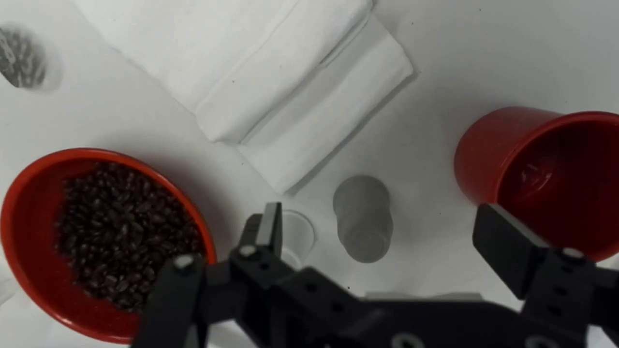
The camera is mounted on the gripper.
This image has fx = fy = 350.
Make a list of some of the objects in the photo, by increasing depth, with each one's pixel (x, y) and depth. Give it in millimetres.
1. white cloth: [284, 82]; 234 mm
2. gray cylindrical object: [361, 203]; 242 mm
3. red cup: [558, 174]; 259 mm
4. red bowl: [31, 207]; 270 mm
5. silver textured object: [23, 60]; 275 mm

